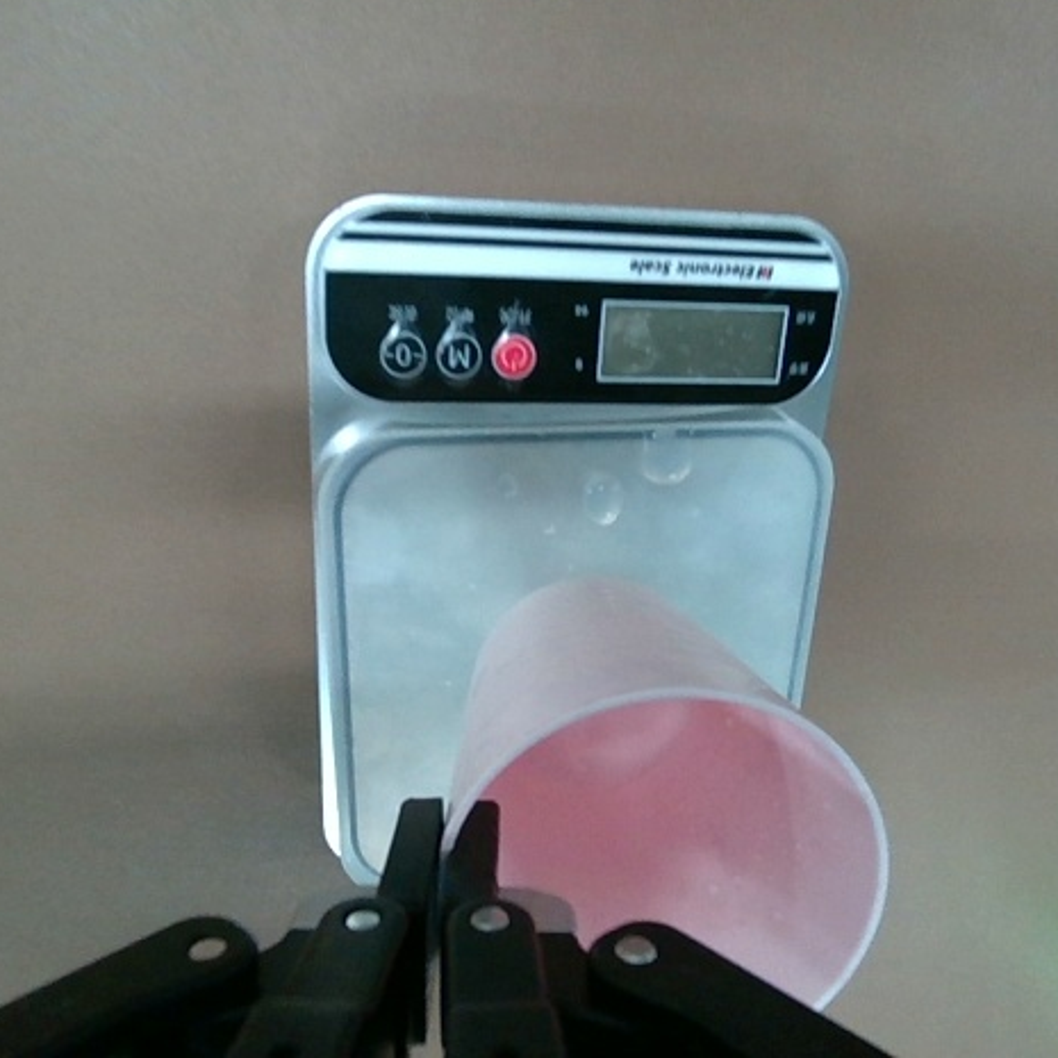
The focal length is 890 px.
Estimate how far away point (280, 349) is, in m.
0.24
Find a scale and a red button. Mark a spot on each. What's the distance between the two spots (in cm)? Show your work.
Scale: at (565, 392), depth ≈ 24.2 cm
Red button: at (513, 353), depth ≈ 23.5 cm
Offset in the image plane ≈ 1.7 cm
Depth offset = 24.2 − 23.5 = 0.7 cm
Straight-line distance = √(offset in the image plane² + depth offset²) = √(1.7² + 0.7²) = 1.8 cm
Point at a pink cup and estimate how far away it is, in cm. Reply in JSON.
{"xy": [665, 790], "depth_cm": 20.7}
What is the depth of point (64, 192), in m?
0.22
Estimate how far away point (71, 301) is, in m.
0.23
